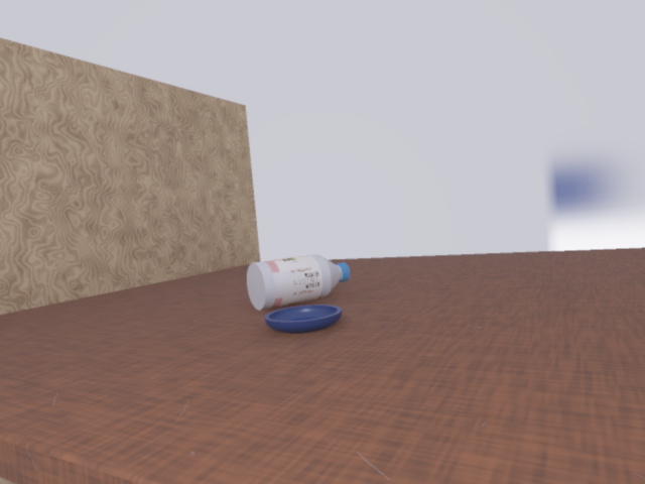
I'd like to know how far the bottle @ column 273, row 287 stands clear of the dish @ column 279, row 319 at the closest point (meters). 0.074 m
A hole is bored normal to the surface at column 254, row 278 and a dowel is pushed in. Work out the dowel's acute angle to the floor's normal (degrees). 90°
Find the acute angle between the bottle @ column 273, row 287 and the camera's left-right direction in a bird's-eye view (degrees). 31°
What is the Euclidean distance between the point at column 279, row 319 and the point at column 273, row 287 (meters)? 0.093 m
